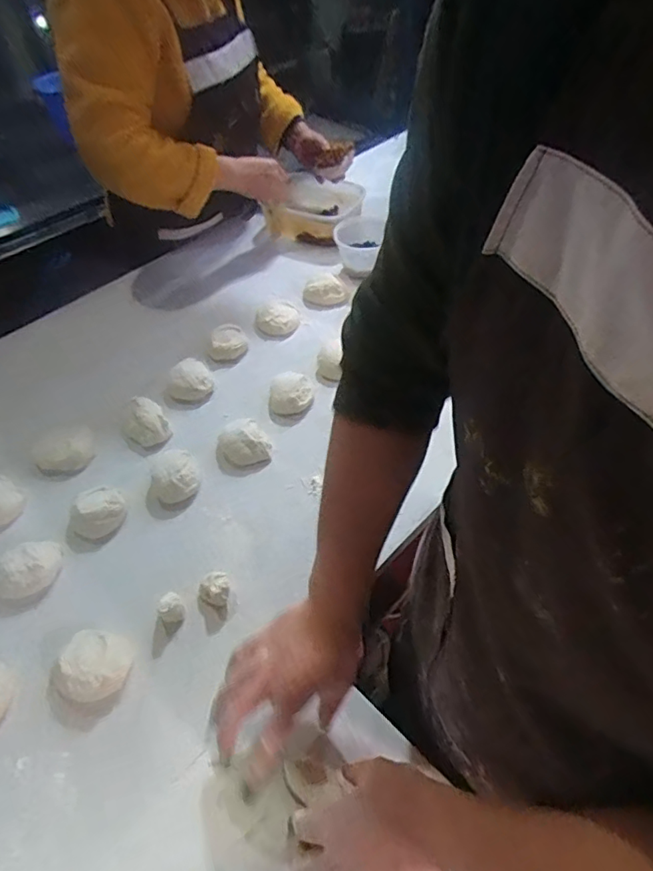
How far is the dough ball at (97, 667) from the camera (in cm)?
55.9
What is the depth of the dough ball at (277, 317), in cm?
92.4
